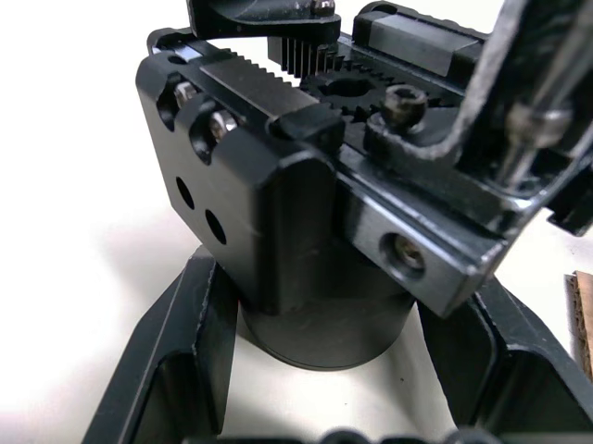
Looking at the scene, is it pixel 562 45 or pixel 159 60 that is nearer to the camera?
pixel 562 45

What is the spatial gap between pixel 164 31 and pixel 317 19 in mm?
30

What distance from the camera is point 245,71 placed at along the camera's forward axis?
0.06 m

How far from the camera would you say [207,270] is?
7.1cm

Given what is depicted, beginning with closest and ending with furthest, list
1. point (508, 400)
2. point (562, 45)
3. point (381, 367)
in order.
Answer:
point (562, 45), point (508, 400), point (381, 367)

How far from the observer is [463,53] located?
0.209 ft

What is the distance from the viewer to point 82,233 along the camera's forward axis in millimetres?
117

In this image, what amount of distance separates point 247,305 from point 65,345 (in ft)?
0.17

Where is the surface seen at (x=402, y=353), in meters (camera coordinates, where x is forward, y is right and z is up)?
(0.095, 0.028, -0.036)

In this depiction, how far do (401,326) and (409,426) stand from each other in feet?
0.07

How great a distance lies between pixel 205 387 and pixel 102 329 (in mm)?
49

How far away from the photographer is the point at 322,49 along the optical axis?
0.07 metres

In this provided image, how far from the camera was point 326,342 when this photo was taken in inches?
3.07

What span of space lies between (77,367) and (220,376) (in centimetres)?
4.4

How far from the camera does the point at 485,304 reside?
6.4 cm

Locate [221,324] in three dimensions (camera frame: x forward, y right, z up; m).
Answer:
(0.072, -0.015, -0.021)

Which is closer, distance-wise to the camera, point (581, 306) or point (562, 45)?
point (562, 45)

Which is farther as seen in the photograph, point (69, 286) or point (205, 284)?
point (69, 286)

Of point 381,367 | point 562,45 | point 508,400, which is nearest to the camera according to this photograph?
point 562,45

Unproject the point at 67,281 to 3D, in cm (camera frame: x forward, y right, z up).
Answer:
(10.5, -6.6, -1.9)

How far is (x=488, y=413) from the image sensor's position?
64 mm

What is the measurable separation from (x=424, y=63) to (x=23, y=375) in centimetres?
11.4

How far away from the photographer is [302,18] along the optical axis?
0.240ft
